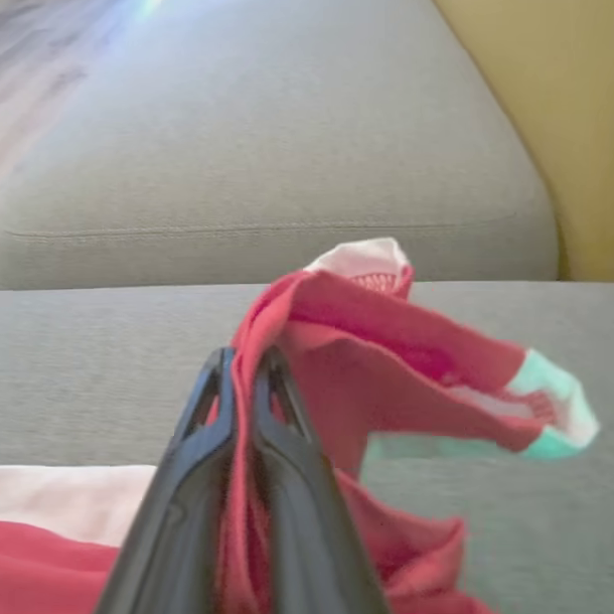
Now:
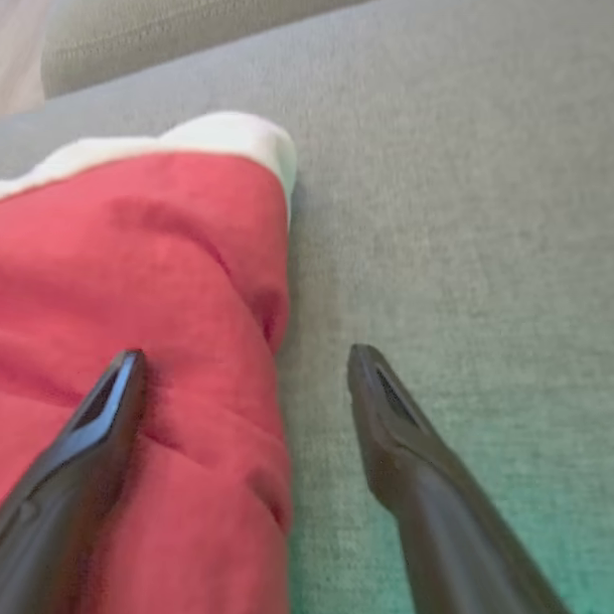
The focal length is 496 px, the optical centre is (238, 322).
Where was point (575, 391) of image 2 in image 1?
out of view
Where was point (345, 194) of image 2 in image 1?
hidden
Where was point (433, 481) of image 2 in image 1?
on the gripper
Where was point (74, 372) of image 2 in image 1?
out of view
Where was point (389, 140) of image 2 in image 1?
hidden
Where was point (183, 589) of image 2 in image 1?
out of view
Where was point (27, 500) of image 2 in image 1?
on the gripper
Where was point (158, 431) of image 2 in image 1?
out of view
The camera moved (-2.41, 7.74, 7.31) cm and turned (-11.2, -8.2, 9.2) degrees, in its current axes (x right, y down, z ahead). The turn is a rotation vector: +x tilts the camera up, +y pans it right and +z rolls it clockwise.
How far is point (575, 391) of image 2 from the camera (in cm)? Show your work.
Match in image 1: out of view, so can't triangulate
Depth by eye ~ 10.3 cm
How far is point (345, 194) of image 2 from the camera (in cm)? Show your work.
Match in image 1: hidden, so can't triangulate
Depth by eye ~ 15.1 cm
